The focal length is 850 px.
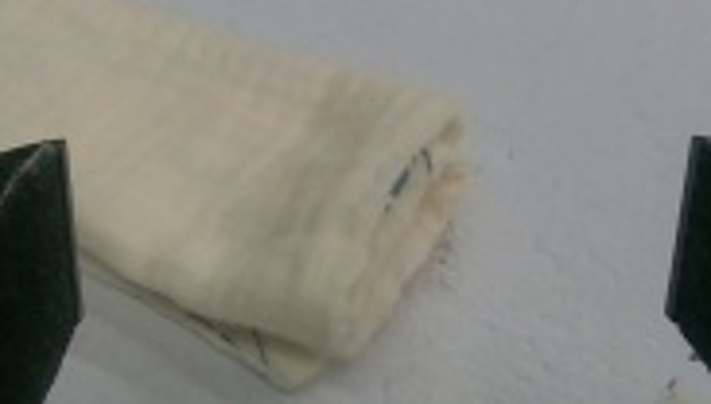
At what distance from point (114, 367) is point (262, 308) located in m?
0.035

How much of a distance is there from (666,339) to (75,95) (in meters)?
0.138

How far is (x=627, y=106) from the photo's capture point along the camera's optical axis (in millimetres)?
228

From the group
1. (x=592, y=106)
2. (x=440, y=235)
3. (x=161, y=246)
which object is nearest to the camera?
(x=161, y=246)

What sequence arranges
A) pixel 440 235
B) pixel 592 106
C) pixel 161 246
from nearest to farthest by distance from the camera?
pixel 161 246 → pixel 440 235 → pixel 592 106

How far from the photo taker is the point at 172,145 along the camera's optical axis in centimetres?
18.3

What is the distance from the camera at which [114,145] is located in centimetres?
17.9

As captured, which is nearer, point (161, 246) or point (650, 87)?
point (161, 246)

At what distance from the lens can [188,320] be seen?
171 mm

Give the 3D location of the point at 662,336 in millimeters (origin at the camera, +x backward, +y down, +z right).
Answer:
(-181, 27, 63)

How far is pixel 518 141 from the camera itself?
8.51 inches

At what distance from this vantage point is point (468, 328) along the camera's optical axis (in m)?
0.178

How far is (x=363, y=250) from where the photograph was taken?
0.515 ft

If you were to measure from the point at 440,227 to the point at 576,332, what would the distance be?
3.6 centimetres

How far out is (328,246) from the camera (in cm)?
15.4

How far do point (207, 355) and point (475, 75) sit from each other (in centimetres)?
11.0

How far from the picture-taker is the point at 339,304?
152 millimetres

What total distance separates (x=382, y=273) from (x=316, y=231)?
0.020 meters

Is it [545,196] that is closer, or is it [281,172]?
[281,172]

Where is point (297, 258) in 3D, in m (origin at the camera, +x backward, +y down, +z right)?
(-0.154, 0.010, -0.011)

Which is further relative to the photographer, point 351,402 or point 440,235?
point 440,235

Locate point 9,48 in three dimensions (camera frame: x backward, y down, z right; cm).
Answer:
(-19.4, -3.7, -8.3)

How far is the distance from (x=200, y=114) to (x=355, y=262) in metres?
0.060
